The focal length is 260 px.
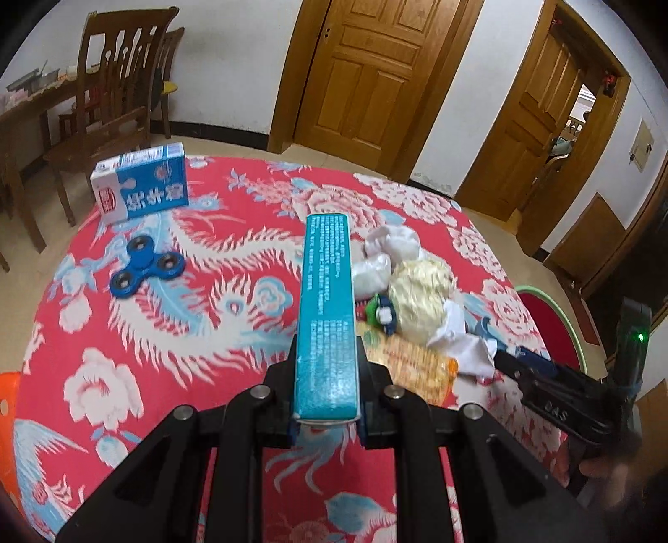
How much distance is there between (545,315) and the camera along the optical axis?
376mm

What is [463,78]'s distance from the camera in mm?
1054

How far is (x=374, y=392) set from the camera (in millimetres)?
79

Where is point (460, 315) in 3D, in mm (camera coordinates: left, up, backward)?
(-117, -40, -216)

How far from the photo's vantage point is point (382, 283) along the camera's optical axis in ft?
0.70

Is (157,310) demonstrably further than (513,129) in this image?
No

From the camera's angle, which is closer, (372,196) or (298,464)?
(298,464)

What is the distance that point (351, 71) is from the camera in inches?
53.76

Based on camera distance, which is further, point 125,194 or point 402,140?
point 402,140

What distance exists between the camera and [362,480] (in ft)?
0.40

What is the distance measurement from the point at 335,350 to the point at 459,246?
0.32m

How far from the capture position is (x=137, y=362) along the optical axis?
5.22 inches

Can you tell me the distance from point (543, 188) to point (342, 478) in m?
2.63

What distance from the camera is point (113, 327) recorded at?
0.14 m

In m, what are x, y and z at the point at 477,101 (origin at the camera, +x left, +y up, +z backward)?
(-0.868, 1.029, -1.131)

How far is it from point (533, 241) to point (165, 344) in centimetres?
244.8

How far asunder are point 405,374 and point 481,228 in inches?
78.16

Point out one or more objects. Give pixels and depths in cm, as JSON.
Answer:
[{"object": "teal box", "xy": [327, 318], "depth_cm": 9.2}, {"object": "milk carton", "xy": [141, 182], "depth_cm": 19.6}, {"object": "blue spinner", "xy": [145, 266], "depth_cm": 17.4}]
